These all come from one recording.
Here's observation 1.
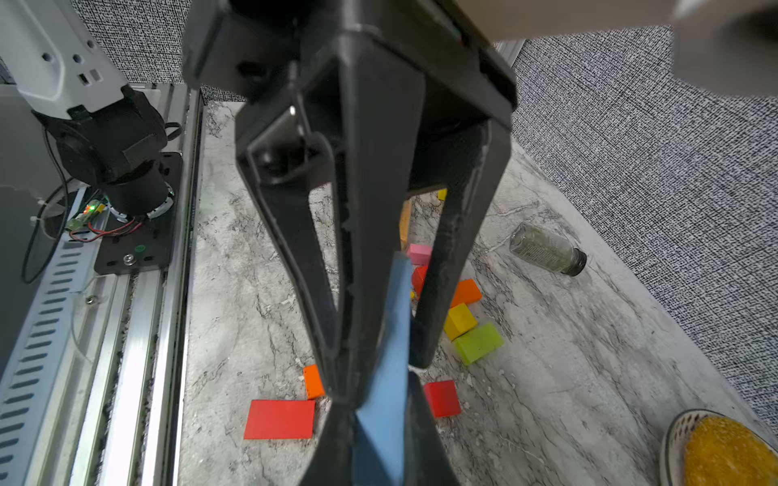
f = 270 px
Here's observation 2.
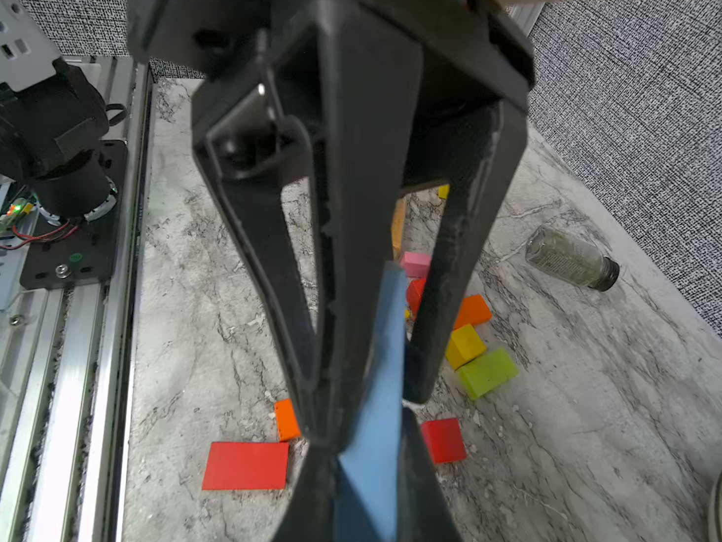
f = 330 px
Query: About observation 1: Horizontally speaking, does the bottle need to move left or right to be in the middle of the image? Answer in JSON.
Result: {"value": "left"}
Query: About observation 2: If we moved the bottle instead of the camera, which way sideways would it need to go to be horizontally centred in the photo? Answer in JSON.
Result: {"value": "left"}
